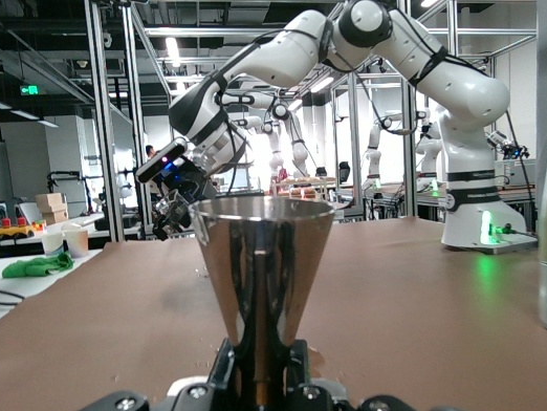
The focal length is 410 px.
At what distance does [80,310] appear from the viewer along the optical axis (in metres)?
0.719

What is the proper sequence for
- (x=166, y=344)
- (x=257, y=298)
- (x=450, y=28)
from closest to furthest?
(x=257, y=298) → (x=166, y=344) → (x=450, y=28)

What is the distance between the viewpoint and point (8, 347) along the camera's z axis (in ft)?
1.866

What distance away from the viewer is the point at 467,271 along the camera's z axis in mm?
776

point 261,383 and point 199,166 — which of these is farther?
point 199,166

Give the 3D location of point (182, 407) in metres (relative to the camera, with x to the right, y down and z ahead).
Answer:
(-0.026, 0.059, 0.116)

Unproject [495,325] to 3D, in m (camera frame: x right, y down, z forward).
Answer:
(0.285, 0.154, 0.502)

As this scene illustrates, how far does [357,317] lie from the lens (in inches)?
22.79

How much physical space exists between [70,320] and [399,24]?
86.5 centimetres

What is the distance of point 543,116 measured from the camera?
1.698 m

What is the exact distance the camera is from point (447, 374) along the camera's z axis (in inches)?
15.56

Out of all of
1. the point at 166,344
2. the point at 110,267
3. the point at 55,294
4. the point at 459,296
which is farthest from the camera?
the point at 110,267

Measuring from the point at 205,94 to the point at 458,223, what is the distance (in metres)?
0.657

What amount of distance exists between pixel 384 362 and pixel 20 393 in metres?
0.393

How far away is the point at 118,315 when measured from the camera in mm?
674

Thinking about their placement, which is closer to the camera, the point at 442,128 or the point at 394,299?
the point at 394,299

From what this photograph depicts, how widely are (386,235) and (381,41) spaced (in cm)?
60.7

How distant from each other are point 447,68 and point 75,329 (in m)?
0.884

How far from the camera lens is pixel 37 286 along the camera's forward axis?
0.971 metres

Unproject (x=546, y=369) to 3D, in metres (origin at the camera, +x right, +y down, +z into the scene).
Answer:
(0.274, 0.165, 0.387)

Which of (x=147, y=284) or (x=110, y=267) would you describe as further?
(x=110, y=267)

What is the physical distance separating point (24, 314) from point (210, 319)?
14.19 inches

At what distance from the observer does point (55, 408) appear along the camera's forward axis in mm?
397
